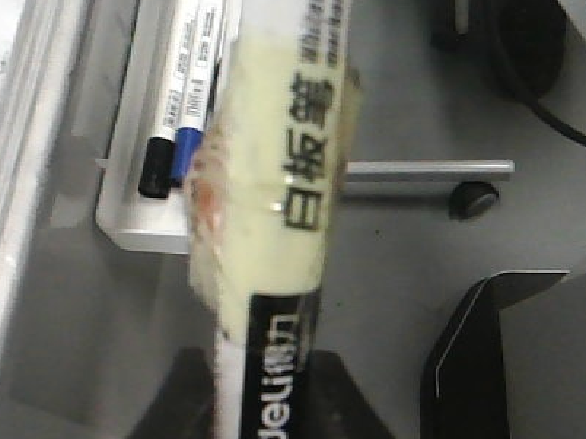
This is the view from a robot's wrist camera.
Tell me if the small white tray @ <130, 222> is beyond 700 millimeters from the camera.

no

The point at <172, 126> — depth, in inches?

I'd estimate 15 inches.

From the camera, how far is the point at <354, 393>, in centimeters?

I'd say 10 centimeters.

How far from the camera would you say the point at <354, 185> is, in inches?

Looks like 43 inches.

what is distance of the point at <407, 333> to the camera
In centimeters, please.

It's 100 centimeters away.

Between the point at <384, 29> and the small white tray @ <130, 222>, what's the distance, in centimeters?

roughly 92 centimeters

